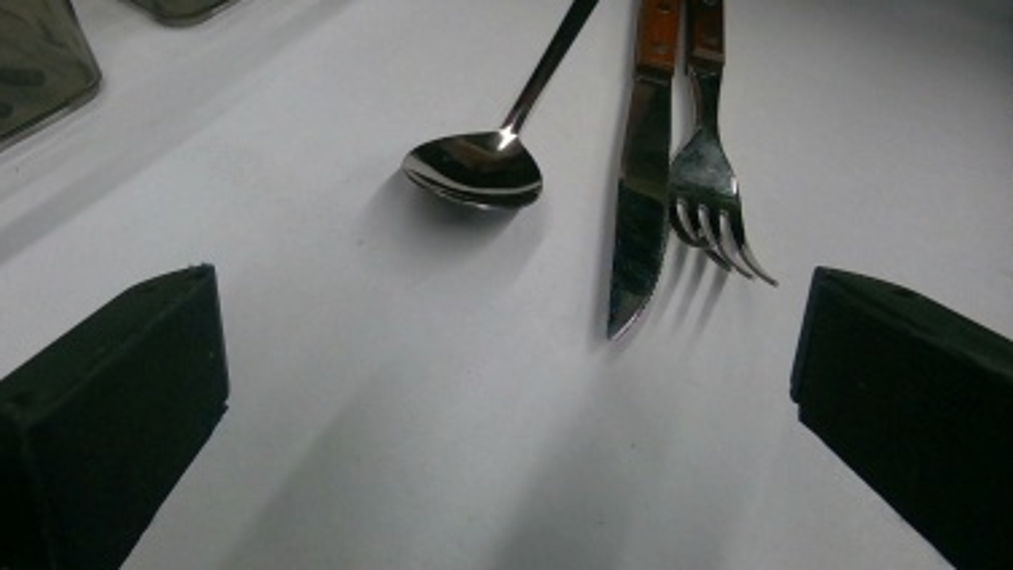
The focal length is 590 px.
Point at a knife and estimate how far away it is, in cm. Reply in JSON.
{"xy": [640, 208], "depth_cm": 16.1}
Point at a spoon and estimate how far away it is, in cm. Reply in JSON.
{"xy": [474, 168], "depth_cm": 15.4}
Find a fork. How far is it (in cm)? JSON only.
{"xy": [708, 227], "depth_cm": 16.3}
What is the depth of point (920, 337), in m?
0.067
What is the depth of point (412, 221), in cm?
15.8
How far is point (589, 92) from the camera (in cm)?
19.8
